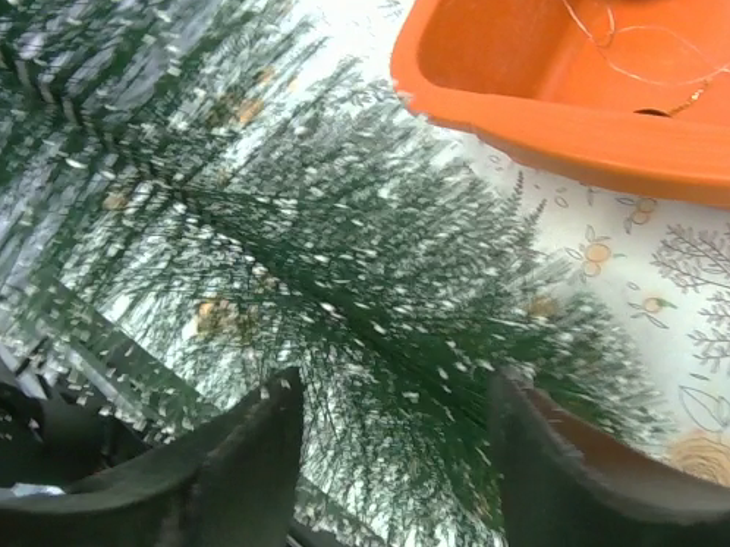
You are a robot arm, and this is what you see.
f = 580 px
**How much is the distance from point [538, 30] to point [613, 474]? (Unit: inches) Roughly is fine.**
approx. 13 in

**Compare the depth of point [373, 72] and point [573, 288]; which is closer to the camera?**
point [573, 288]

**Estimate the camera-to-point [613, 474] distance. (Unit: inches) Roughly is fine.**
approx. 3 in

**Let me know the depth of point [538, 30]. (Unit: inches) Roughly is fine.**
approx. 14 in

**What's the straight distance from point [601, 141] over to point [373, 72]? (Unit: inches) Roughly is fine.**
approx. 12 in

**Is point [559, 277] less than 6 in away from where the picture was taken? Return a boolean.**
false

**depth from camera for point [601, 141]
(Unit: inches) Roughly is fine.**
approx. 8 in

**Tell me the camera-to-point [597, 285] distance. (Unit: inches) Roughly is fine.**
approx. 12 in

